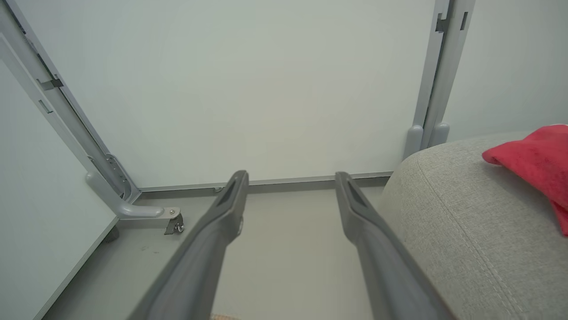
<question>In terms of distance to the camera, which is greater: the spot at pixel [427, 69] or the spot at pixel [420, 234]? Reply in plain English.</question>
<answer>The spot at pixel [427, 69] is deeper.</answer>
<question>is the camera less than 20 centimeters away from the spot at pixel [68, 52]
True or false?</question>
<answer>false</answer>
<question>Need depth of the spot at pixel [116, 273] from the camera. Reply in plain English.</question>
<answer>It's about 61.3 centimeters away.</answer>
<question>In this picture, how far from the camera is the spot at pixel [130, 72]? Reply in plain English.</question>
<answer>The spot at pixel [130, 72] sits about 55.2 centimeters away.</answer>
